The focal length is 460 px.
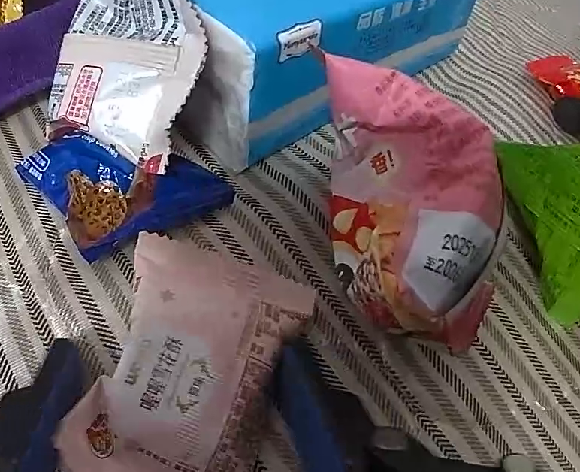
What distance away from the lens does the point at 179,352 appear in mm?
105

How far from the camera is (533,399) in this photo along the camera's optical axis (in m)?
0.134

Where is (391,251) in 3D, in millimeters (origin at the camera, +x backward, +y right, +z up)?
(-98, 22, -3)

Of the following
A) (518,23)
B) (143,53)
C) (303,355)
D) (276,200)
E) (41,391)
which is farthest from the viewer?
(518,23)

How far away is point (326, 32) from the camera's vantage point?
140mm

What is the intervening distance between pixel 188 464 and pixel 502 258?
0.131 m

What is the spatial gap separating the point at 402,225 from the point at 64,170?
109mm

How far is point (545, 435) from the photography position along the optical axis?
127 mm

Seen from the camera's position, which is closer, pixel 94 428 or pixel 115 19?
pixel 94 428

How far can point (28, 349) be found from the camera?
0.116m

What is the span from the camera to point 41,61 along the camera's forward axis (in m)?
0.163

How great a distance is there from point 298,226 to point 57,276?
8.1cm

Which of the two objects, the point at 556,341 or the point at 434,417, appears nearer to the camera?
the point at 434,417

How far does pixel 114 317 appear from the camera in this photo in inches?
4.96

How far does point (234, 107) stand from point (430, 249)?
0.079 meters

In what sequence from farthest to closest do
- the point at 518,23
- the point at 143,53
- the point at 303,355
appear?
the point at 518,23 → the point at 143,53 → the point at 303,355

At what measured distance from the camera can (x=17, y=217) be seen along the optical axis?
142mm

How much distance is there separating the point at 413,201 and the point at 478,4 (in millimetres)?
271

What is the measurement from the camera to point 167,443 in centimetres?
9.6

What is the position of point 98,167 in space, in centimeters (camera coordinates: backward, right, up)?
(-14.0, -6.2, 2.3)

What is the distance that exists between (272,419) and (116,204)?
0.082 m

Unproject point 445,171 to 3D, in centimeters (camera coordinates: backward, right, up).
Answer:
(-10.9, 3.9, 1.5)

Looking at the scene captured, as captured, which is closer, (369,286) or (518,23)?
(369,286)
